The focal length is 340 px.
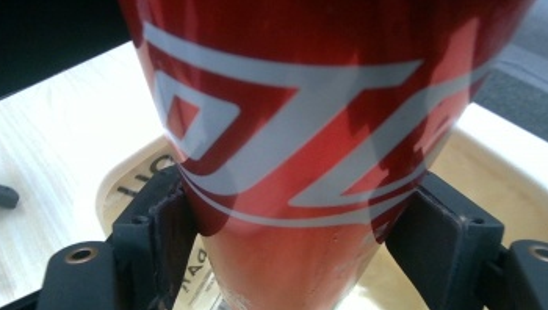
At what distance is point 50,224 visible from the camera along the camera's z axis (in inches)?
11.37

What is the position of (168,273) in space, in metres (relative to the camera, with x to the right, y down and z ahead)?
(-0.024, 0.027, 0.075)

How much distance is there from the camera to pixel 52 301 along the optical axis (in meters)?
0.051

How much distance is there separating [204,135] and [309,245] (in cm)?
3.2

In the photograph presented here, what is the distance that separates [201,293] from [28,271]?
0.146m

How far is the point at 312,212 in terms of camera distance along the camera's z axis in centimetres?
6.1

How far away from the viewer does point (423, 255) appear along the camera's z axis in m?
0.082

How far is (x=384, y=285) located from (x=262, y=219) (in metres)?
0.221

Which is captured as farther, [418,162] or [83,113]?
[83,113]

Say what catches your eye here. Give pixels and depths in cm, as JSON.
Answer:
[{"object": "can", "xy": [302, 130], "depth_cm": 4.8}]

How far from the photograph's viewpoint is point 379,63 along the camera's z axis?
0.134ft

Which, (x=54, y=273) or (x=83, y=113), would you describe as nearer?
(x=54, y=273)

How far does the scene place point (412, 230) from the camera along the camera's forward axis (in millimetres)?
86

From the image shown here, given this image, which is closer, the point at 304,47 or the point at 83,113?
the point at 304,47

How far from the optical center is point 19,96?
15.26 inches

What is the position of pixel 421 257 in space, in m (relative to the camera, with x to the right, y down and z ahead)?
(0.035, 0.024, 0.082)

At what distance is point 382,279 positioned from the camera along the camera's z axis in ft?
0.833

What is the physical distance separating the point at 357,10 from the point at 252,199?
36mm
